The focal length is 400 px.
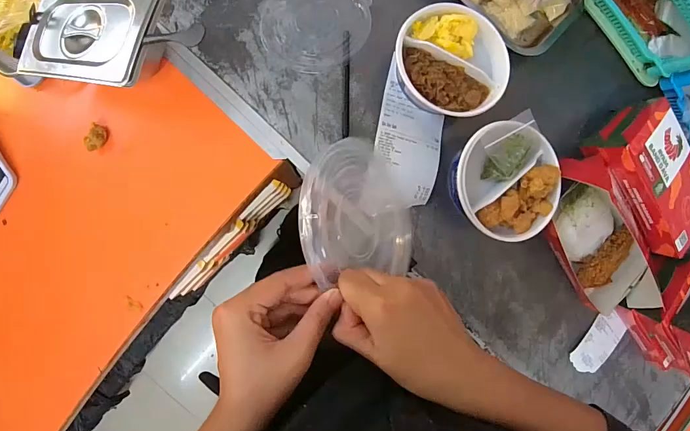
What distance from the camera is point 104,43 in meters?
0.339

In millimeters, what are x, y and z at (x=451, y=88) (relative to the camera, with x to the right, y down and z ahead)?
(117, -141, 419)

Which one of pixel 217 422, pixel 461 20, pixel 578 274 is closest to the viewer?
pixel 217 422

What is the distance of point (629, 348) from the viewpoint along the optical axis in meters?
0.517

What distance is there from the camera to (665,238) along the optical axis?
1.279ft

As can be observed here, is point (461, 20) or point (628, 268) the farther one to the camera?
point (628, 268)

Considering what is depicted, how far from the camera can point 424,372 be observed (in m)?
0.237

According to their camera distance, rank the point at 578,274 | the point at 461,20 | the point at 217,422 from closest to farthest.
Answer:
the point at 217,422 < the point at 461,20 < the point at 578,274

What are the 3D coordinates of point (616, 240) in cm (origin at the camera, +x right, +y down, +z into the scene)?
(35.3, 2.8, 43.7)

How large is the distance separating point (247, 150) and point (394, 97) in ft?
0.601

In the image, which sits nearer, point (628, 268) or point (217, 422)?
point (217, 422)

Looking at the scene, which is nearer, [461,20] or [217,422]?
[217,422]

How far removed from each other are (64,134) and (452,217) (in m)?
0.520

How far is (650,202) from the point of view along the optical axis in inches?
15.22

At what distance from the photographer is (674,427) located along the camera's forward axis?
53.4 cm

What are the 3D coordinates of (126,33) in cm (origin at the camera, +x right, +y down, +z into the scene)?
(-22.1, -18.9, 33.8)

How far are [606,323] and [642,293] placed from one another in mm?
89

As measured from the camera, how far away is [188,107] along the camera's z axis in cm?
44.9

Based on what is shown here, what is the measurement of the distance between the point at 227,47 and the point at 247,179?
16.8 cm

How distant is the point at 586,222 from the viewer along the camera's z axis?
444 mm

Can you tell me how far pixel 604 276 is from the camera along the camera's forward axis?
45.2 cm

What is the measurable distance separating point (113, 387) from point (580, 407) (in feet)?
4.396

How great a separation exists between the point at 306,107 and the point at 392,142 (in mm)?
108
